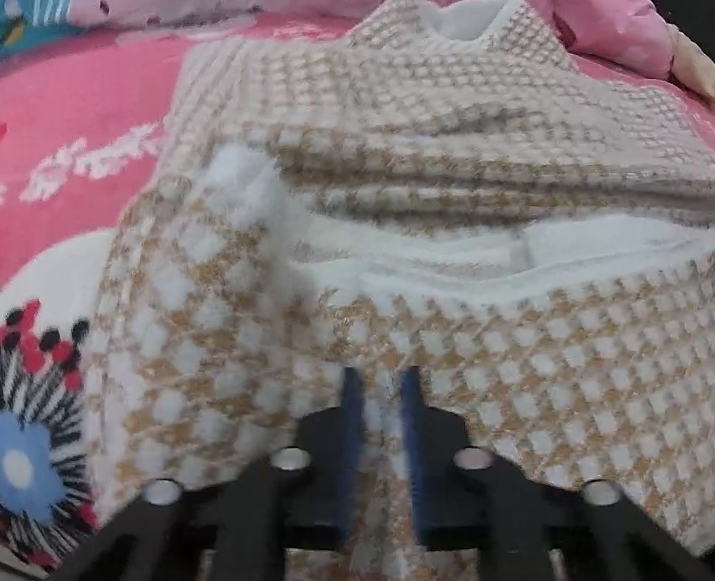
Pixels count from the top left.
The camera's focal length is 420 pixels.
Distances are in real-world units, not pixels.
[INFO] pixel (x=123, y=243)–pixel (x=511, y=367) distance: 14.6 cm
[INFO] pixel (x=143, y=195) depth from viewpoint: 14.9 cm
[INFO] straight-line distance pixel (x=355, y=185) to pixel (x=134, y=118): 18.9 cm
